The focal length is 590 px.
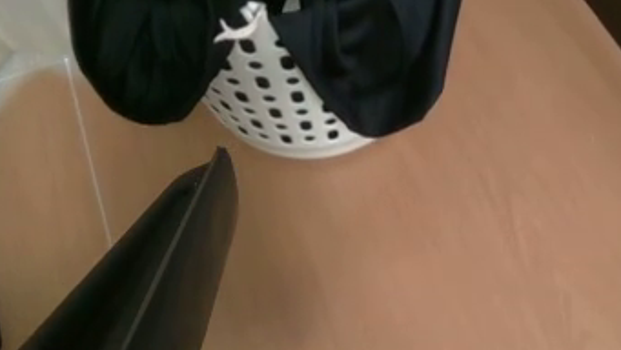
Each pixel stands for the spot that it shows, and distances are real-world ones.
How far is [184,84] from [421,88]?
8.96 inches

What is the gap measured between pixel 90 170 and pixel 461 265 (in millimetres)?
541

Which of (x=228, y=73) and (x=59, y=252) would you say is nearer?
(x=228, y=73)

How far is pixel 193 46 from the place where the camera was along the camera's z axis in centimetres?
55.9

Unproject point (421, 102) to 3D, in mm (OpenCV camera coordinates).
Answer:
(116, -74, 607)

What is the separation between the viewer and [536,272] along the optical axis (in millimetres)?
738

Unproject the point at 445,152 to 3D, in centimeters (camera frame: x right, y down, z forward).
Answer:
(19.6, -3.3, 84.0)

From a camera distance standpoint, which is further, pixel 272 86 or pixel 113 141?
pixel 113 141

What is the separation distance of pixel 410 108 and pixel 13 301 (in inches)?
22.65

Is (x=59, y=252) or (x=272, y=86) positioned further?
(x=59, y=252)

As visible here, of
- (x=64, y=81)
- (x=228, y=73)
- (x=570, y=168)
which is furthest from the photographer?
(x=64, y=81)

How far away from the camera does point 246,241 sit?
81.7 centimetres

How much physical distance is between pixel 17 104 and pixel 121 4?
491mm

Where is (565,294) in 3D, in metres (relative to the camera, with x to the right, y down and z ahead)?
(0.328, 0.153, 0.718)

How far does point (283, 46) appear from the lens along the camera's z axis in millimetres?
610

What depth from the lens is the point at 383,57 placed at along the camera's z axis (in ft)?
1.98

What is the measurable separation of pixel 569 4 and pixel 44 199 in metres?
0.85

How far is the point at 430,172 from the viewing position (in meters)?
0.83

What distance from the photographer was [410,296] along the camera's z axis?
2.460 feet

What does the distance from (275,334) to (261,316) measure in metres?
0.03

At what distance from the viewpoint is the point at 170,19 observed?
0.57 m

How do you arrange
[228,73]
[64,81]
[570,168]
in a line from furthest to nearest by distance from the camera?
1. [64,81]
2. [570,168]
3. [228,73]

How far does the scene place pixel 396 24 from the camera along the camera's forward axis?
582 millimetres
